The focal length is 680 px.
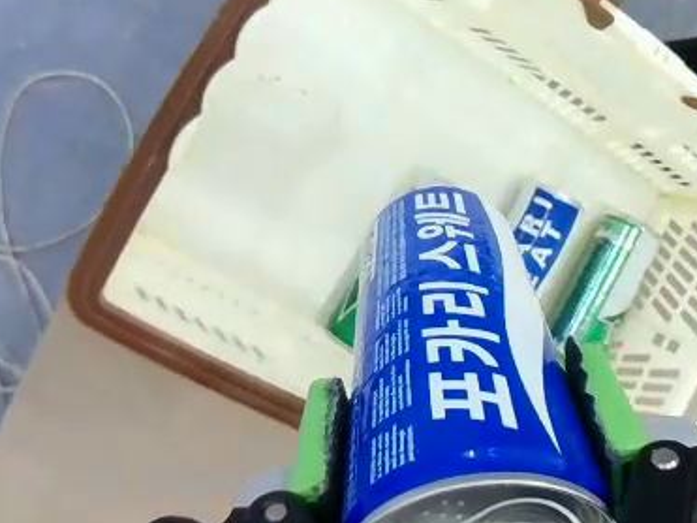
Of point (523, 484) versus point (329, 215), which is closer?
point (523, 484)

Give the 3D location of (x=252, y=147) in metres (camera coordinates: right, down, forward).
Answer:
(-0.069, -0.081, 0.481)

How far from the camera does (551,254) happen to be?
537mm

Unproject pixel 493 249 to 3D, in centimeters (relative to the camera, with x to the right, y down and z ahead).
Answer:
(3.6, -0.3, 16.9)

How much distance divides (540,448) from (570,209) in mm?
461

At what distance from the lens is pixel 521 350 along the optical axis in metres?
0.13

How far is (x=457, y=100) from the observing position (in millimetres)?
514

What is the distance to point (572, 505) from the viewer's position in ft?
0.33

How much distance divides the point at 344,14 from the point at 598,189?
0.26 m

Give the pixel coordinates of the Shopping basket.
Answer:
[271,119]

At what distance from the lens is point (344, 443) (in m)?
0.13

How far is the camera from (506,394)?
0.390 ft

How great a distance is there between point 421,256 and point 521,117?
0.40 meters

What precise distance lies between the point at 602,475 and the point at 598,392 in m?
0.02

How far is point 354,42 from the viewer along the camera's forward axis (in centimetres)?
48.9

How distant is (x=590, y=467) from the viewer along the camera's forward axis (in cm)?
10.8

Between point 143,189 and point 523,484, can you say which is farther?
point 143,189

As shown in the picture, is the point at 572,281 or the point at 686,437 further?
the point at 572,281
